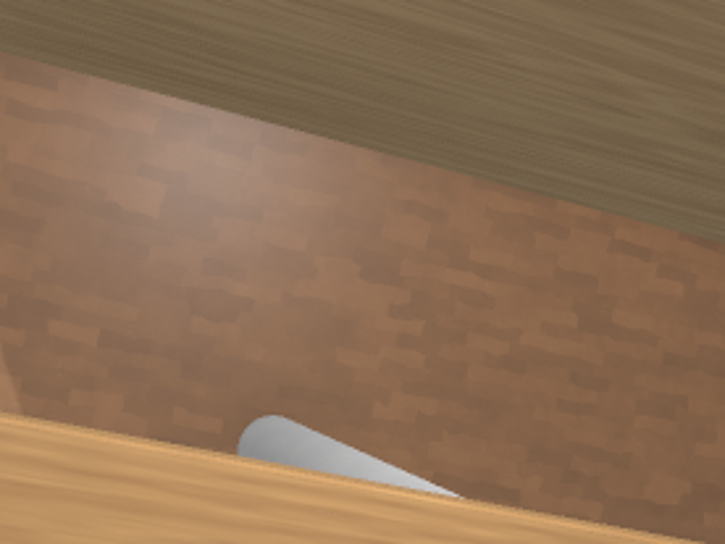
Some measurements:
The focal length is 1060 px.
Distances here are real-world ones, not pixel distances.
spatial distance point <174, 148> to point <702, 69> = 0.68 metres
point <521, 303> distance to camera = 1.44 metres
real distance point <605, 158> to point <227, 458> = 0.79 metres
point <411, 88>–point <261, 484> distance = 0.64 metres
